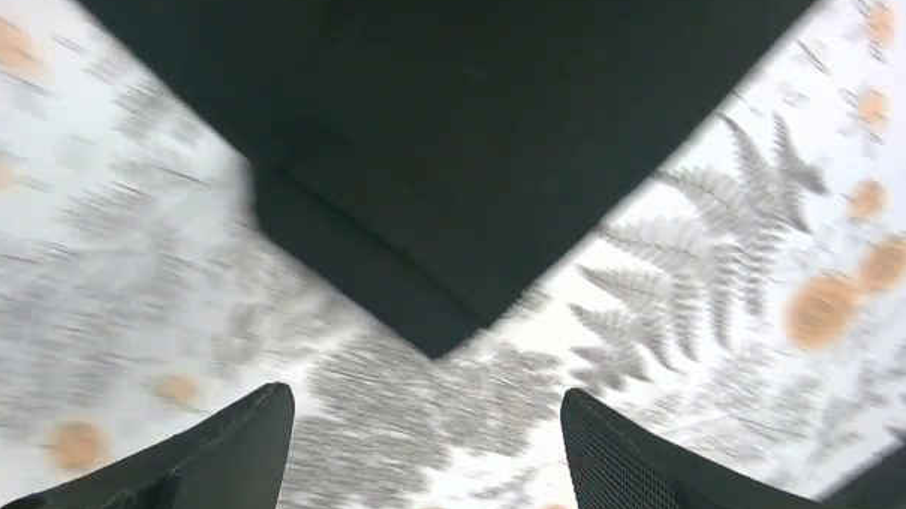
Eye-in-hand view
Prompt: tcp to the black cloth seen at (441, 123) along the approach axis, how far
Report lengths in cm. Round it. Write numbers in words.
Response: twelve centimetres

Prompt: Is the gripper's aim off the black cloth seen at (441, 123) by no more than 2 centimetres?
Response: yes

